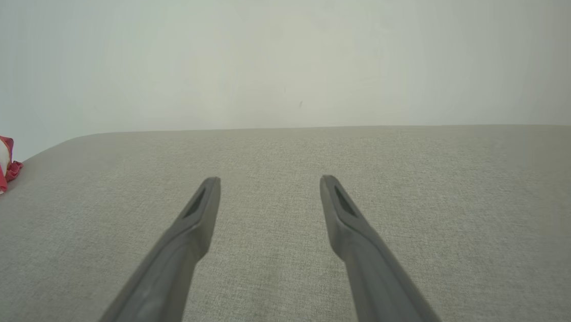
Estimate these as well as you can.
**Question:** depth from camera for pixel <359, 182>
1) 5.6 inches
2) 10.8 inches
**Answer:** 2)

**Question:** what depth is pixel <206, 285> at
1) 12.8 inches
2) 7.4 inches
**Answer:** 2)

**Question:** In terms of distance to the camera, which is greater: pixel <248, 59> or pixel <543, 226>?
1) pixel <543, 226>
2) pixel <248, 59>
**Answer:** 2)

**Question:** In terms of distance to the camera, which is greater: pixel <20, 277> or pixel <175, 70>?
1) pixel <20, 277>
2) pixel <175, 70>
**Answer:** 2)

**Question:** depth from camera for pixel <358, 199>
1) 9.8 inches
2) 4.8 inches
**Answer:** 1)

